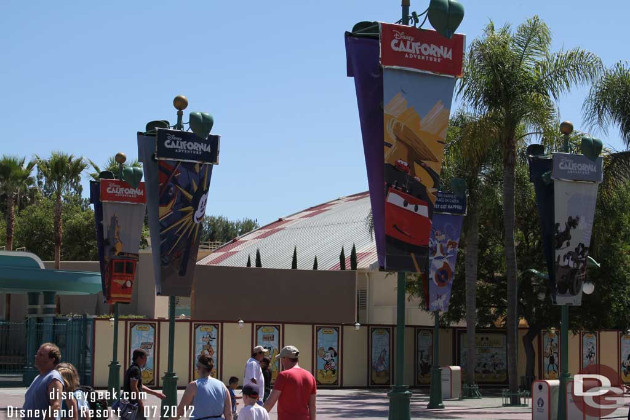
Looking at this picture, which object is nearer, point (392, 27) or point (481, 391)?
point (392, 27)

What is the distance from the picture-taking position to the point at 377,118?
13.4 m

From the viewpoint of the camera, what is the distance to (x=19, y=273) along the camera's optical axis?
104 ft

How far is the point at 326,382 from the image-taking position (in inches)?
1287

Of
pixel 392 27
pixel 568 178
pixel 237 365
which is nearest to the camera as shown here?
pixel 392 27

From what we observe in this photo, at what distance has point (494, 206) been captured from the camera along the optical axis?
3070 cm

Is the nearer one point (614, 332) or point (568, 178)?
point (568, 178)

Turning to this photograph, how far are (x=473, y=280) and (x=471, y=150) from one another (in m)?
5.78

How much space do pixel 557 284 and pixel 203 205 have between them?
24.9 ft

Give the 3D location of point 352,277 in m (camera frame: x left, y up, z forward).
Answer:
(-1.77, -3.19, 42.47)

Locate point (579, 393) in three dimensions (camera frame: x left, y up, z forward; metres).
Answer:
(-5.48, -3.82, 18.52)

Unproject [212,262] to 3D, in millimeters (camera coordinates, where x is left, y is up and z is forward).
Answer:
(7204, -3721, 62750)

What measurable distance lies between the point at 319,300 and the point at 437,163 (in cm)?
2888

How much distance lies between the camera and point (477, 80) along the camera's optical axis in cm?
2544

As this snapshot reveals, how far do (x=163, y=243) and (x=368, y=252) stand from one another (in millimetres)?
34639

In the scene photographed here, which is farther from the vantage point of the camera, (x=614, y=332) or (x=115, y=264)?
(x=614, y=332)

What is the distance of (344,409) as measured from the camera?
2398 cm

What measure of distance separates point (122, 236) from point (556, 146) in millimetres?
12202

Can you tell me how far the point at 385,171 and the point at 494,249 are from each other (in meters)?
23.0

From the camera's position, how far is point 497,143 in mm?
26531

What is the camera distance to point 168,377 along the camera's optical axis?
16172 millimetres

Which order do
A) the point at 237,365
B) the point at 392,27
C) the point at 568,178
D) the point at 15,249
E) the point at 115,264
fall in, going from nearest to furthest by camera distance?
the point at 392,27 → the point at 568,178 → the point at 115,264 → the point at 237,365 → the point at 15,249

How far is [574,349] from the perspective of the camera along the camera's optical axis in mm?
35969
